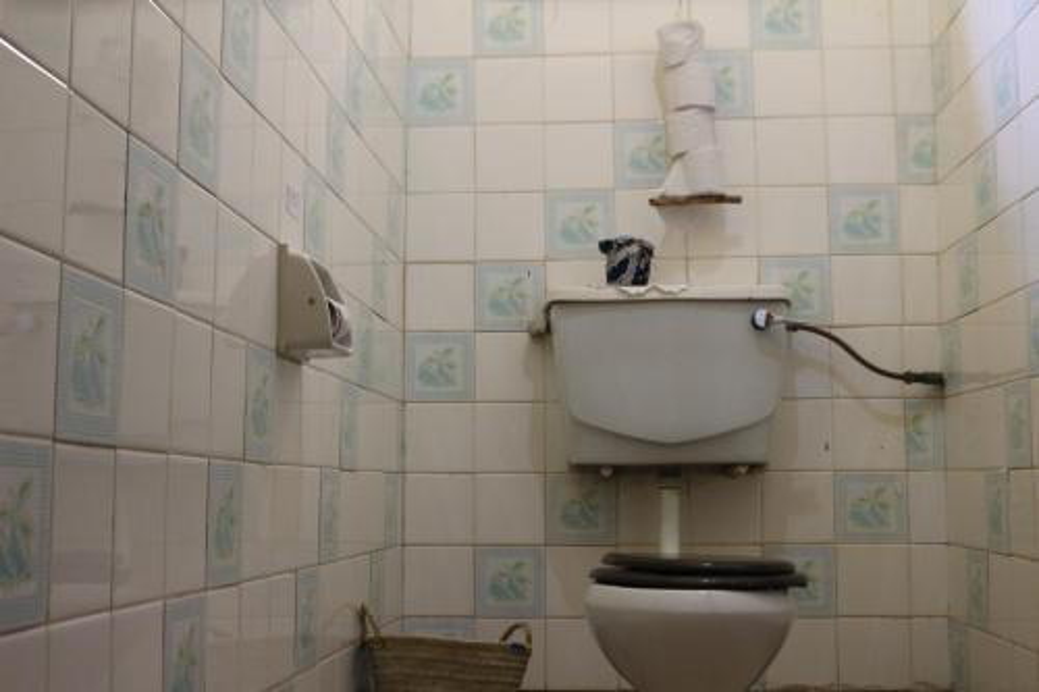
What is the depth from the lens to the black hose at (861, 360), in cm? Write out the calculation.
Edges: (785, 327), (944, 387)
Actual size across the line of sight ≈ 35.1 cm
Apparent size = √((944 − 785)² + (387 − 327)²) = 170 px
Focal length ≈ 1270 px
Depth = focal length × actual size ÷ apparent size = 1270 × 35.1 ÷ 170 = 262.2 cm
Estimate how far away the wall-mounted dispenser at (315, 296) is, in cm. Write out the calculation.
Edges: (299, 251), (299, 362)
Actual size across the line of sight ≈ 15.0 cm
Apparent size = 362 − 251 = 111 px
Depth = focal length × actual size ÷ apparent size = 1270 × 15.0 ÷ 111 = 171.6 cm
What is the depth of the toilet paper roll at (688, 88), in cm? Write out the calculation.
Edges: (661, 85), (714, 85)
Actual size across the line of sight ≈ 11.1 cm
Apparent size = 714 − 661 = 53 px
Depth = focal length × actual size ÷ apparent size = 1270 × 11.1 ÷ 53 = 266.0 cm
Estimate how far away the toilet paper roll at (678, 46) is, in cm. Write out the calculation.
Edges: (679, 20), (679, 64)
Actual size across the line of sight ≈ 9.2 cm
Apparent size = 64 − 20 = 44 px
Depth = focal length × actual size ÷ apparent size = 1270 × 9.2 ÷ 44 = 265.5 cm
